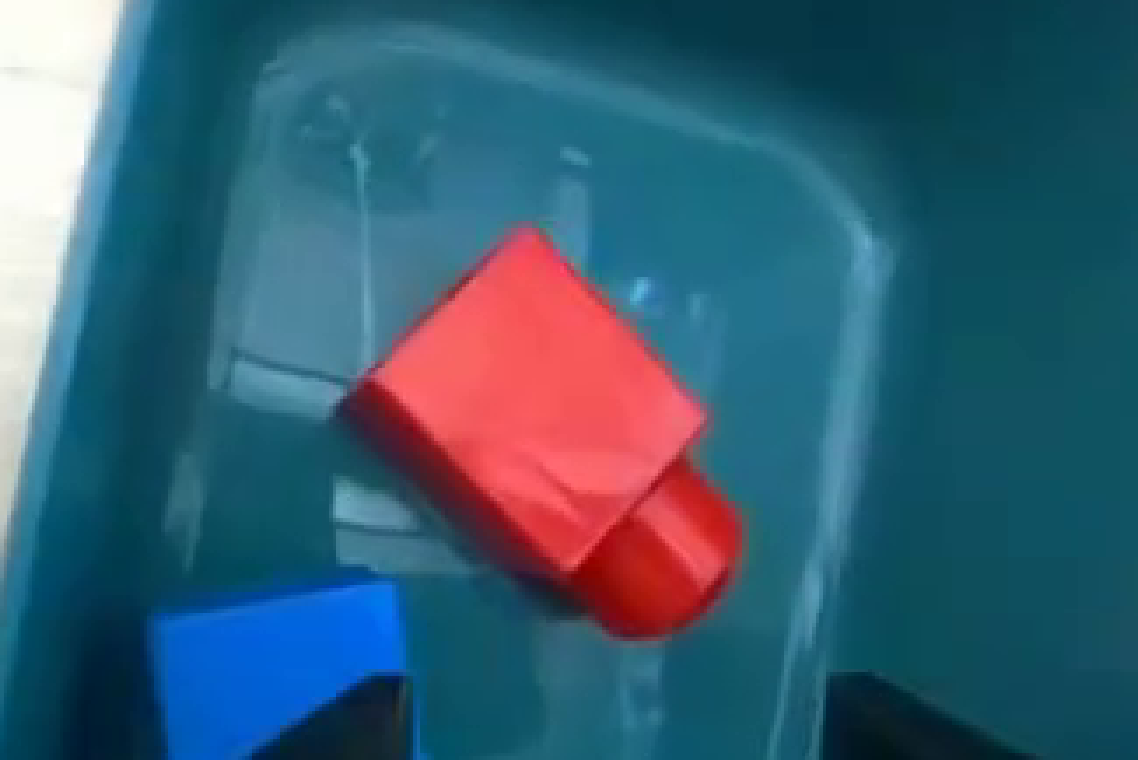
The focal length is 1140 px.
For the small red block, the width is 3.8 centimeters.
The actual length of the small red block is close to 5.7 centimeters.
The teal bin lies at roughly 15.3 centimeters from the camera.
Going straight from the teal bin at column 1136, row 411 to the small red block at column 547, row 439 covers 8.0 centimeters.
